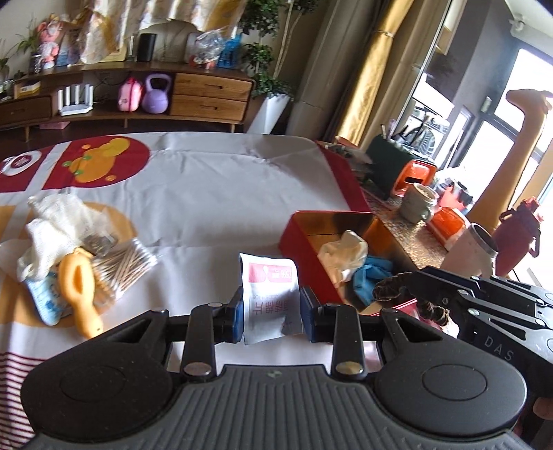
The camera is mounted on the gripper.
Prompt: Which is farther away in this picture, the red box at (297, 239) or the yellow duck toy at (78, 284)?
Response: The farther one is the red box.

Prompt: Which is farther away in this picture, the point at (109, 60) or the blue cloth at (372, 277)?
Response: The farther one is the point at (109, 60).

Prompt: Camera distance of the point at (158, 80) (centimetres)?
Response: The camera is 132.9 cm from the point at (158, 80).

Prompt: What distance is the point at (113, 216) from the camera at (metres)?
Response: Roughly 0.342 m from the viewpoint.

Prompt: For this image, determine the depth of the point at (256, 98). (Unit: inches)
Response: It's about 63.7 in away.

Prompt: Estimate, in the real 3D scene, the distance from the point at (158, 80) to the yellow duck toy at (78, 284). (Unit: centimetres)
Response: Just about 159.8 cm.

